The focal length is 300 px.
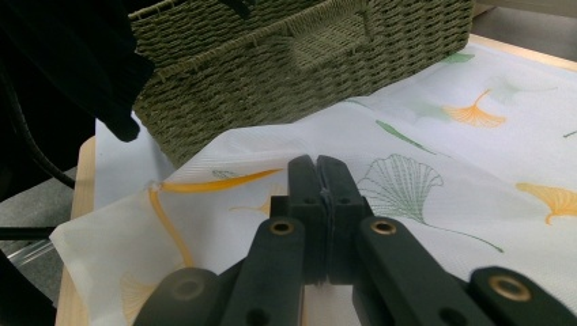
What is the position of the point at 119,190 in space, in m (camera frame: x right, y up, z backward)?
(-0.198, -0.033, -0.345)

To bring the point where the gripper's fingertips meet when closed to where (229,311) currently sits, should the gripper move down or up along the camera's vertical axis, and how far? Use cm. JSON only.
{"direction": "down", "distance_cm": 1.8}

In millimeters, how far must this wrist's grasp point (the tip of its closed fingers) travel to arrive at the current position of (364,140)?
184

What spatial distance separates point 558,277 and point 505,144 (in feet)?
0.374

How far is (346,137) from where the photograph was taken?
11.25 inches

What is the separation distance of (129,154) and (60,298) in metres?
0.182

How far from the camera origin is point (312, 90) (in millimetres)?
304

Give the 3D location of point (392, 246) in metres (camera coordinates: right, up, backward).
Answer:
(0.023, -0.019, -0.065)

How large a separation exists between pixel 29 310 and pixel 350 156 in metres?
0.507

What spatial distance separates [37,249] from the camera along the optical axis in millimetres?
1229

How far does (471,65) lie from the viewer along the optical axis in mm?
331

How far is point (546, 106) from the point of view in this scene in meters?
0.265

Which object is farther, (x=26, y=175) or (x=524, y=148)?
(x=26, y=175)

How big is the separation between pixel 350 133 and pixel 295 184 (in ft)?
0.678

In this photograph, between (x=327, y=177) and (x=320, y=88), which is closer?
(x=327, y=177)

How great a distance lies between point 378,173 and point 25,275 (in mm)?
1481

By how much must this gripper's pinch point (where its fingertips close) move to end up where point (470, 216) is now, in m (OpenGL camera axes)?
(0.124, -0.033, -0.102)

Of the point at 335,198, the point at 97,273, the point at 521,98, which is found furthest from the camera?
the point at 521,98

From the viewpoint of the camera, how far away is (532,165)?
229 mm

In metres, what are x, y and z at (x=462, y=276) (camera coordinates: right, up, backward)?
(0.112, -0.073, -0.188)

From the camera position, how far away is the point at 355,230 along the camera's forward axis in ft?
0.270

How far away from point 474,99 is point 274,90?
0.200 meters

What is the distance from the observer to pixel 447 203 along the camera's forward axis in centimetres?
22.6

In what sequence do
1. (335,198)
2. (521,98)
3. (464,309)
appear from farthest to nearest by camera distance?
(521,98) → (335,198) → (464,309)

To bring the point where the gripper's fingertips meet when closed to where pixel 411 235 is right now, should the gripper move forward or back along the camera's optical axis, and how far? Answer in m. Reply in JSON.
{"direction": "back", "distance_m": 0.043}

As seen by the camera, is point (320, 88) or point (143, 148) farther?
point (143, 148)

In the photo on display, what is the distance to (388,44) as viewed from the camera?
31.3cm
